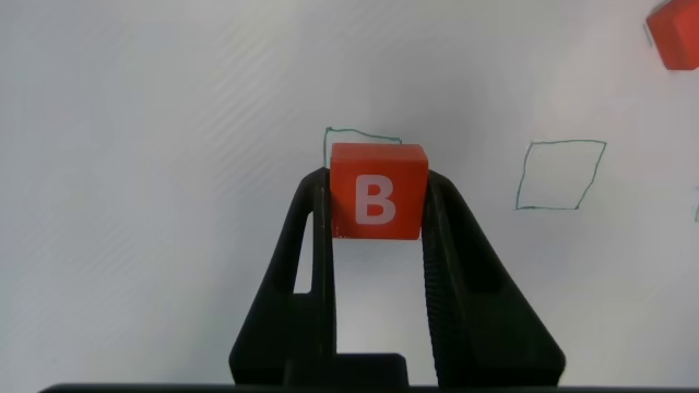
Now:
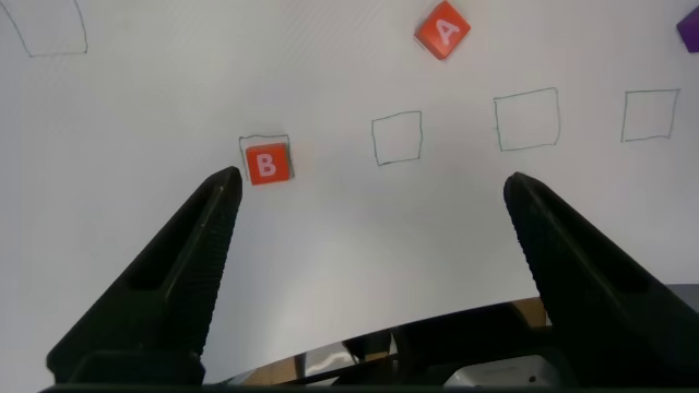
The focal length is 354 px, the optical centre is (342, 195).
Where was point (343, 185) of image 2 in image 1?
hidden
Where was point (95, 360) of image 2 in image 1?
on the gripper
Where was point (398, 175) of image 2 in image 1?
[539, 226]
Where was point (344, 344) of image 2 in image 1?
out of view
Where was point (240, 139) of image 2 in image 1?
[328, 130]
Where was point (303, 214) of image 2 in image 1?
[388, 255]
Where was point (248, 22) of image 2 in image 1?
out of view
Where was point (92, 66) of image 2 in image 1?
out of view
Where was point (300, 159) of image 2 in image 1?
hidden
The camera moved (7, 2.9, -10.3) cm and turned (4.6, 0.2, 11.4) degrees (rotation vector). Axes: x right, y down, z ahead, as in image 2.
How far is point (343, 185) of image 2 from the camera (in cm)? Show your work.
Match in image 1: hidden, so can't triangulate
Depth ≈ 30.5 cm
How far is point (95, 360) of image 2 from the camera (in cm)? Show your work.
Match in image 1: it moves with the camera, so can't triangulate
Depth ≈ 6.0 cm
